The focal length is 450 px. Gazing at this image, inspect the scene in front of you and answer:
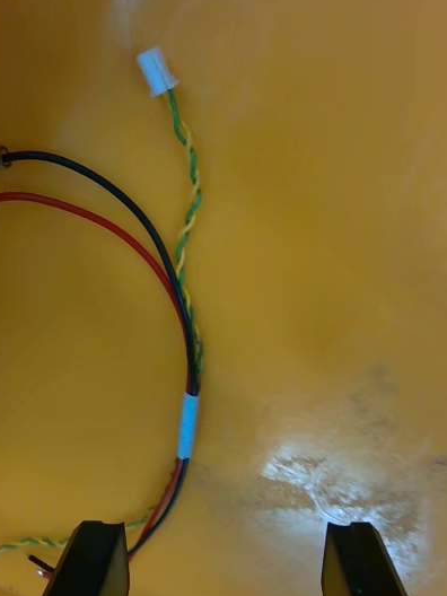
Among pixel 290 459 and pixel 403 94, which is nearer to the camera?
pixel 403 94

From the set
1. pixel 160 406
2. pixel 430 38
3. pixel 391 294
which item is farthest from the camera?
pixel 160 406

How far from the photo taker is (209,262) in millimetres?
115

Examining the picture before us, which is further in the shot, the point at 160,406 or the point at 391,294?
the point at 160,406

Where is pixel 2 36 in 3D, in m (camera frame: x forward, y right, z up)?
(0.101, -0.049, 0.058)

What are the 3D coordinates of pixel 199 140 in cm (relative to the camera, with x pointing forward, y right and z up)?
(10.5, -0.6, 3.6)

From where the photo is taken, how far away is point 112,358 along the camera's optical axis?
0.13 metres

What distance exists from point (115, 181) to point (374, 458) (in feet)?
0.35

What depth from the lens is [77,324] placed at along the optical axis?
126mm

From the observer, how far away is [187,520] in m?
0.15

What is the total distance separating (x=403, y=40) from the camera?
0.304 ft

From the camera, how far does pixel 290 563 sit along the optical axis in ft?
0.50

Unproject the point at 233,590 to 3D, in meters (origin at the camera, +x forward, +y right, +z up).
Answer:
(0.160, 0.004, -0.109)

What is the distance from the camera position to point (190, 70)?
100 mm

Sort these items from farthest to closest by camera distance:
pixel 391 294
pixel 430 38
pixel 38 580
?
pixel 38 580 > pixel 391 294 > pixel 430 38

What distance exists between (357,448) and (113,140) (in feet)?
0.35

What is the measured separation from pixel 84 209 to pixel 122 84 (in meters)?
0.03

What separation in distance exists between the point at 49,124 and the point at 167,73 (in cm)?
3.1

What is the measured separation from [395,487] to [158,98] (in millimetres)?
128

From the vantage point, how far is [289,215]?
0.11 metres

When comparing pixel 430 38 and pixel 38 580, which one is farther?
pixel 38 580

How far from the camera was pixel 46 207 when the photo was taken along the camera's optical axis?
11.5 cm
